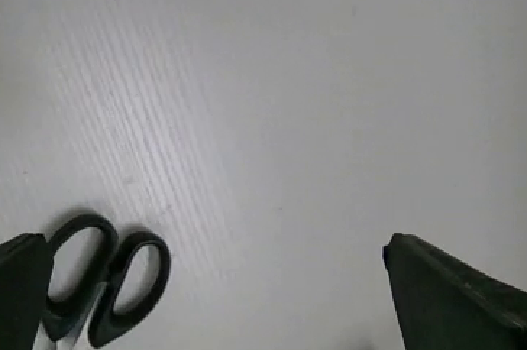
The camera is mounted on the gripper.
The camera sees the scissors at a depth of 265 millimeters.
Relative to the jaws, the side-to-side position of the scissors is 63 millimeters left.
